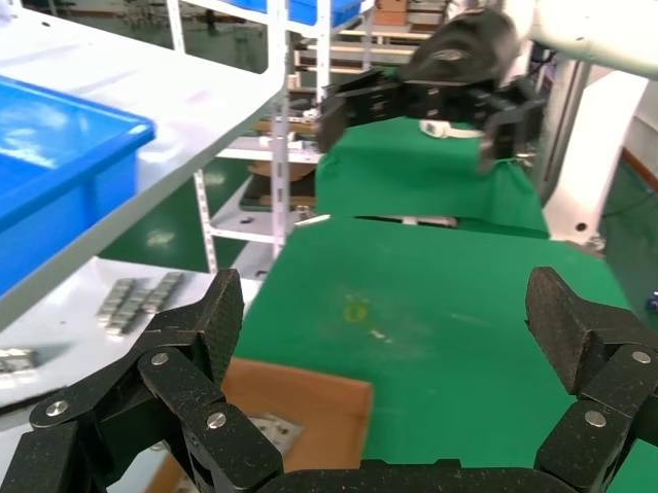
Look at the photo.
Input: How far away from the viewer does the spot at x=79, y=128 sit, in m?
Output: Around 0.408 m.
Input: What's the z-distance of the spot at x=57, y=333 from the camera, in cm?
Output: Around 81.4 cm.
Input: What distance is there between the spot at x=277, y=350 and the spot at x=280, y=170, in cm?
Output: Around 33.6 cm.
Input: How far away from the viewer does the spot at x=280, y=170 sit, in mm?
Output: Around 805 mm.
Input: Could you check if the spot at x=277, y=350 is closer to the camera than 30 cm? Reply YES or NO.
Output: NO.
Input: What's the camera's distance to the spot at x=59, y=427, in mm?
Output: Around 90 mm.
